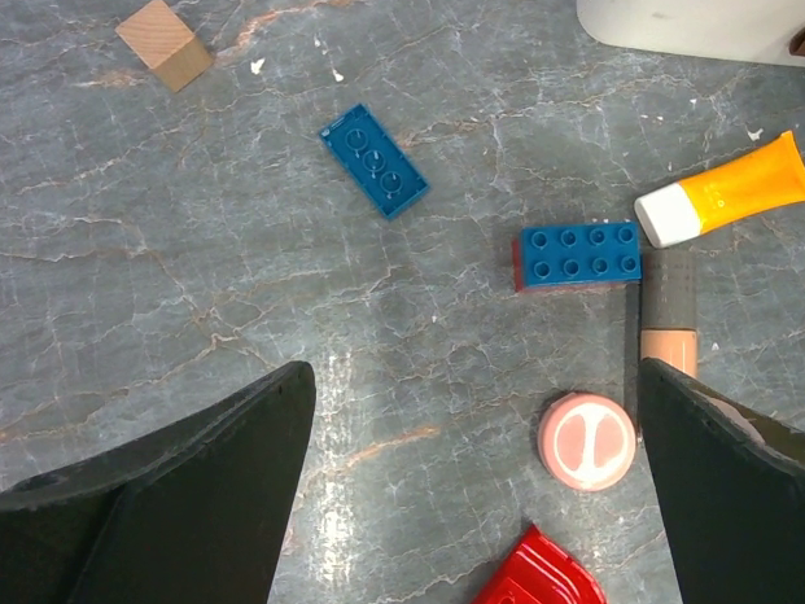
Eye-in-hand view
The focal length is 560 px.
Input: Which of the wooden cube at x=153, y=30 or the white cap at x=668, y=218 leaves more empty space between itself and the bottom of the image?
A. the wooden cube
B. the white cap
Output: A
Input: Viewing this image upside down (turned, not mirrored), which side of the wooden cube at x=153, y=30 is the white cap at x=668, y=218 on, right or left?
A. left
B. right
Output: A
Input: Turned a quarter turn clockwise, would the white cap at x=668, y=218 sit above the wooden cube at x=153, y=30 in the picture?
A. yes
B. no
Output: B
